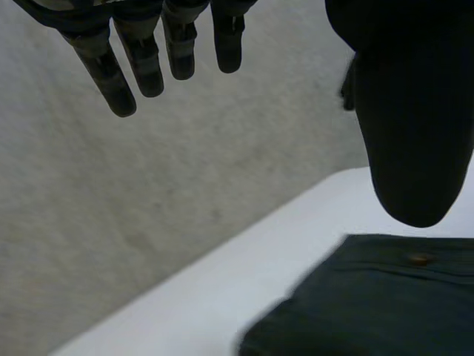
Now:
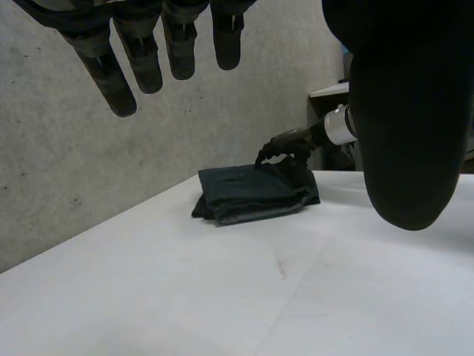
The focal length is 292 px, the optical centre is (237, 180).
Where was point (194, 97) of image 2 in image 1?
[314, 95]
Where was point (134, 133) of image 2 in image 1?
[259, 140]
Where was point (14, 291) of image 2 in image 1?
[174, 298]
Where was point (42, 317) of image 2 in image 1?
[201, 324]
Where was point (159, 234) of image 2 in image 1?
[303, 239]
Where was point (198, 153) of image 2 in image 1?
[326, 153]
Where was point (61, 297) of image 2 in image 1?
[215, 304]
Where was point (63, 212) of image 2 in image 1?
[205, 224]
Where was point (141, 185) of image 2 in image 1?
[272, 193]
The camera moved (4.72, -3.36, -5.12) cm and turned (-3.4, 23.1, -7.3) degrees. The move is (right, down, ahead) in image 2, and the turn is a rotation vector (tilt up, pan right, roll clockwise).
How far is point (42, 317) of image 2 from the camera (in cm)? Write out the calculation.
Same point in image 1: (201, 324)
Lens distortion: small
Corrected for the turn = (201, 324) rotated by (3.4, -23.1, 7.3) degrees = (50, 309)
Shift in x = 50 − 42 = 8 px, too small to triangulate
Depth ≈ 39.8 cm
